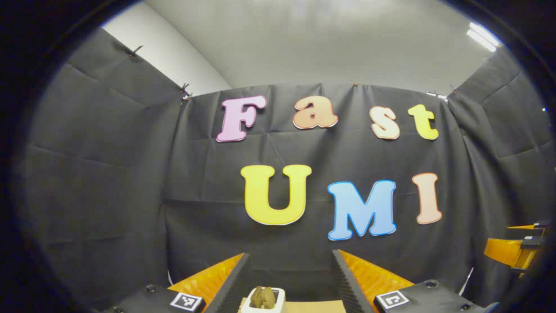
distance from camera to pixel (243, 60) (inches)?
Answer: 86.1 inches.
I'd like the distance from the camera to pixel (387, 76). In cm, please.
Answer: 199.6 centimeters.
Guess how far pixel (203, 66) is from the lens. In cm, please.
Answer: 205.1 centimeters.
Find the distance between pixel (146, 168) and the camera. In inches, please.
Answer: 32.4 inches.
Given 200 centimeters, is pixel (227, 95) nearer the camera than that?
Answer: Yes.
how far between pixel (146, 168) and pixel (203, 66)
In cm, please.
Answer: 196.1 centimeters.
